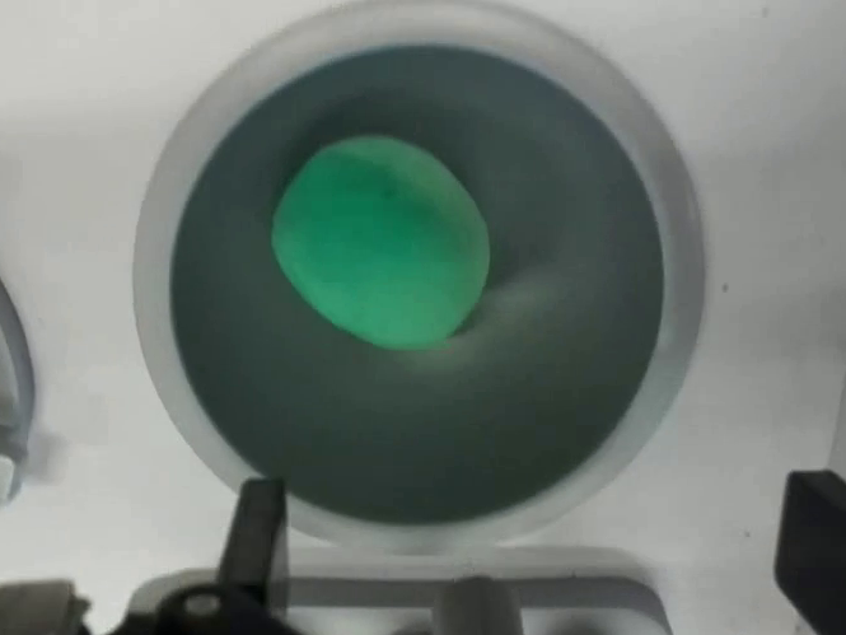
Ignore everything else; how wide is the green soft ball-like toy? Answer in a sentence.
The green soft ball-like toy is roughly 6.6 centimeters across.
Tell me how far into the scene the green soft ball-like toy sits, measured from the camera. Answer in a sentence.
The green soft ball-like toy sits 27.0 centimeters from the camera.
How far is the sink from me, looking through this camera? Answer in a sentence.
Looking through the camera, the sink is about 28.3 centimeters away.
